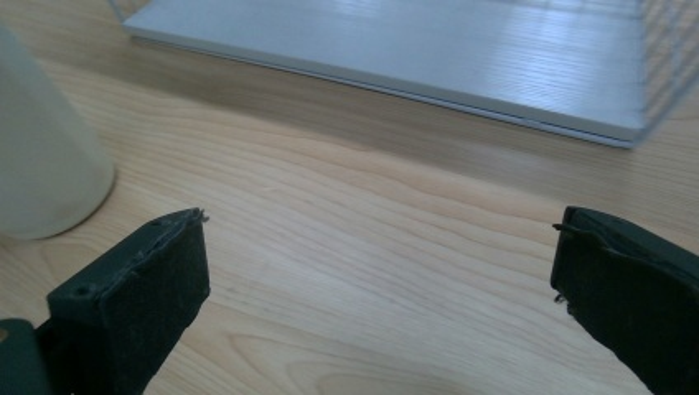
The scene depth at the spot at (197,96) is 27 cm.
The scene depth at the spot at (53,112) is 18 cm.
Looking through the camera, the grey floor panel at (394,56) is about 25 cm away.
The distance between the camera and the spot at (605,175) comes out to 20 cm.
